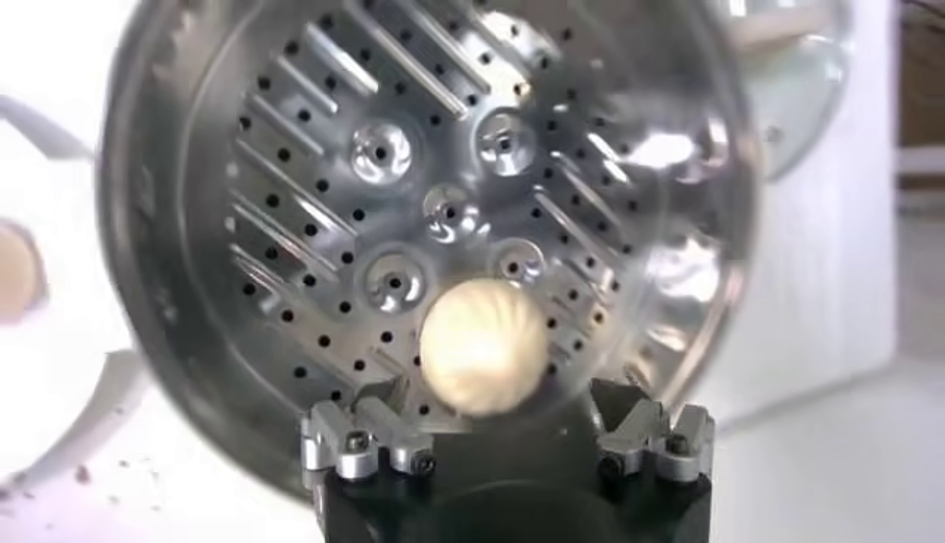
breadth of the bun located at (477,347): 73 mm
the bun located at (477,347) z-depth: 264 mm
